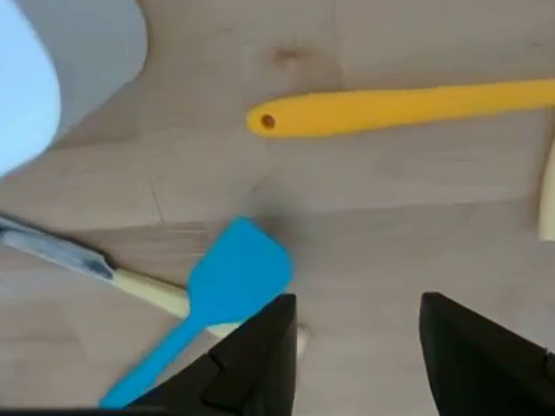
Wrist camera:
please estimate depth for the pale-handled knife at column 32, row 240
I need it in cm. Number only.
25.6

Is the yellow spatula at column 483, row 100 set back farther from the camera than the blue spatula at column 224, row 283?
no

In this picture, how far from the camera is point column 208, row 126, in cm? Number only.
21.4

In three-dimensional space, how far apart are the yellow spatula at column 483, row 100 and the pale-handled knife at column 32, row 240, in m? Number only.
0.229

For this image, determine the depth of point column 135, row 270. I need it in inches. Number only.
10.3

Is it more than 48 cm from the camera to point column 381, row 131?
no

